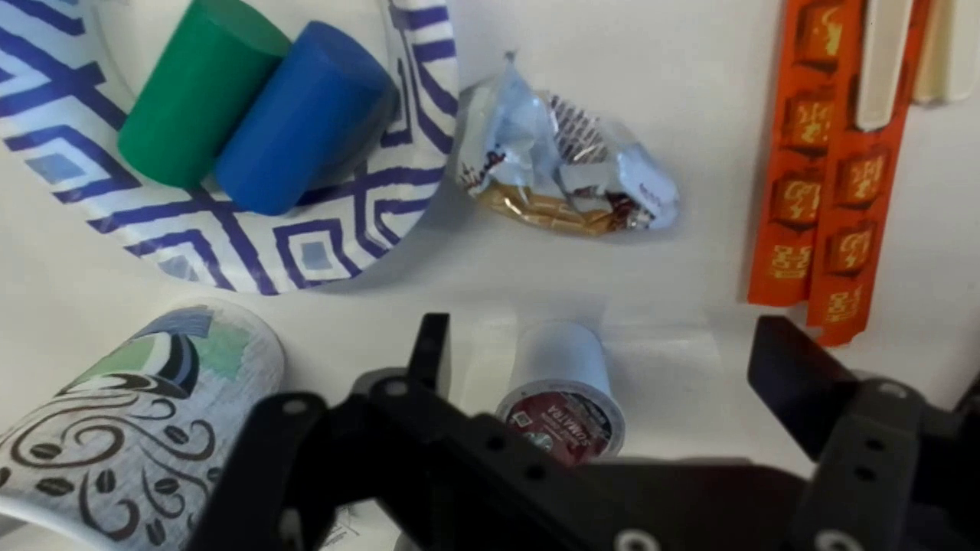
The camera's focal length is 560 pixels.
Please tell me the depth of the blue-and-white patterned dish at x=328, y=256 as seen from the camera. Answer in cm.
approx. 19.1 cm
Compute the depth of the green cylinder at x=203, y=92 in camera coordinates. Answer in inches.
approx. 6.9 in
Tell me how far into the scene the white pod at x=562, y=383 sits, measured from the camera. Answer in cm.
approx. 19.8 cm
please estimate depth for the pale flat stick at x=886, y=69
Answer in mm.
approx. 164 mm
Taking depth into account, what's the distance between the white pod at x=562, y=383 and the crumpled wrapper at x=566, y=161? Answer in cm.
approx. 7.6 cm
